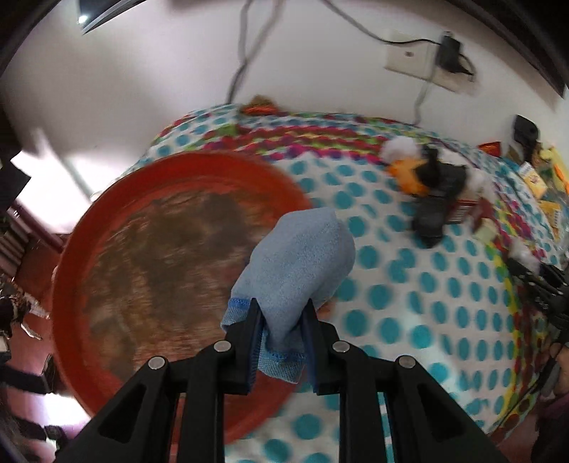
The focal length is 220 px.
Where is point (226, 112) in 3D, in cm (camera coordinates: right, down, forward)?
(-9.9, -24.6, 33.9)

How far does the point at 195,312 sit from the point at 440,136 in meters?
0.541

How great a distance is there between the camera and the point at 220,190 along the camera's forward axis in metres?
0.259

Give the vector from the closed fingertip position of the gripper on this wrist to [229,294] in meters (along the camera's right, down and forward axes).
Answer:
(-0.046, 0.008, 0.059)

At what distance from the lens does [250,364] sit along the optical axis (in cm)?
7.0

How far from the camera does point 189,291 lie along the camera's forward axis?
0.191 m

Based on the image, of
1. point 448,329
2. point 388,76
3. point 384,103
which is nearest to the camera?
point 448,329

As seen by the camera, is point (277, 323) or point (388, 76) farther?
point (388, 76)

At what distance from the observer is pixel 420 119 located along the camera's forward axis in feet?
1.098

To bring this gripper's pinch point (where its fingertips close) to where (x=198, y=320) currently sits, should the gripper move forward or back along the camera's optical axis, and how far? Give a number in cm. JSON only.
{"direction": "forward", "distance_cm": 4.7}

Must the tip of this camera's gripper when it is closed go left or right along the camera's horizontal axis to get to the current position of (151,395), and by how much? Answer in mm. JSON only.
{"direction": "left", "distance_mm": 40}

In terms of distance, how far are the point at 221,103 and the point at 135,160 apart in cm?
32.3

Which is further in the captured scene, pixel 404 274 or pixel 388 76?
pixel 388 76

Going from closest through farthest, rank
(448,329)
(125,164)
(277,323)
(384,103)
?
(277,323) → (448,329) → (384,103) → (125,164)

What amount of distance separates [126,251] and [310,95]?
1.319ft

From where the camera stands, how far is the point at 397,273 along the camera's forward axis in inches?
7.15

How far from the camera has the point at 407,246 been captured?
0.680 ft

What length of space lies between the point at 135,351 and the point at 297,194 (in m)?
0.219

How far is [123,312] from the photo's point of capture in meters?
0.179

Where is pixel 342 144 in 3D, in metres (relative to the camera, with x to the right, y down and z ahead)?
(0.096, -0.158, 0.304)

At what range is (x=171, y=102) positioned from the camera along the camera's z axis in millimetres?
352

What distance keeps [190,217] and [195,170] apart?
7.3cm

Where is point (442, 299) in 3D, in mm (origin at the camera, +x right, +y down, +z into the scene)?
(165, 55, 173)

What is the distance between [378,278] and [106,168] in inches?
30.54

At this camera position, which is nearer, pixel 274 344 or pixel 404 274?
pixel 274 344

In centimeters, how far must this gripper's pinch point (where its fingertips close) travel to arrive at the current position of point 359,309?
8.6

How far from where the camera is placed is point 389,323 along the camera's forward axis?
0.168m
